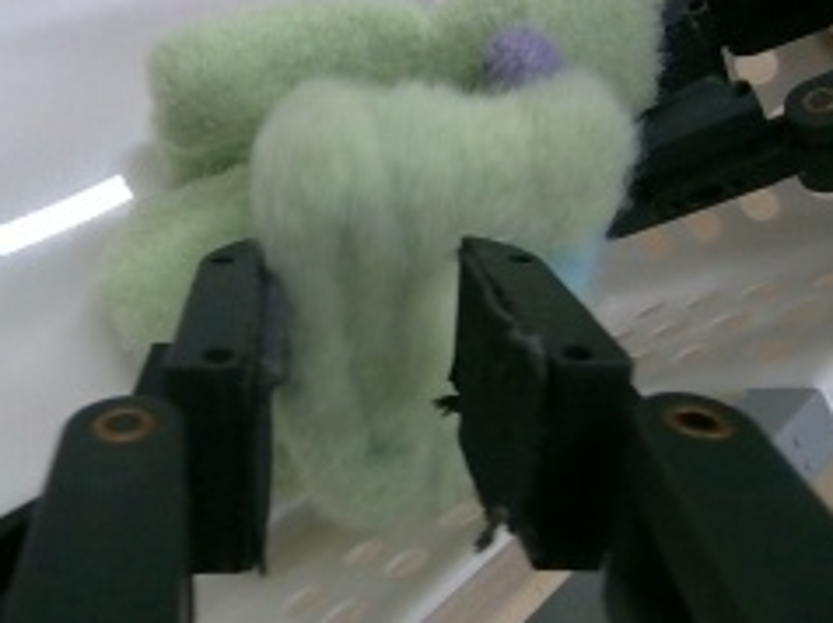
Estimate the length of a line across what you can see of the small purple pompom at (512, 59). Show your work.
True span ~ 1.1 cm
Opposite edges: (484, 59), (561, 59)
Span in the image = 561 - 484 = 77 px
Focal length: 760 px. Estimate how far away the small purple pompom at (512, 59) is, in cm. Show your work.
Distance from the camera = focal length * true span / span in the image = 760 * 1.1 / 77 = 10.9 cm
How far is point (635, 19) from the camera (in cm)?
11.7
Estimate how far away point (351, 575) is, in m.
0.138
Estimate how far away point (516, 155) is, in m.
0.099
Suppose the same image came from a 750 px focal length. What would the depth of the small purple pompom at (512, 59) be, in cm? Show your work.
Distance from the camera = focal length * true span / span in the image = 750 * 1.1 / 77 = 10.7 cm
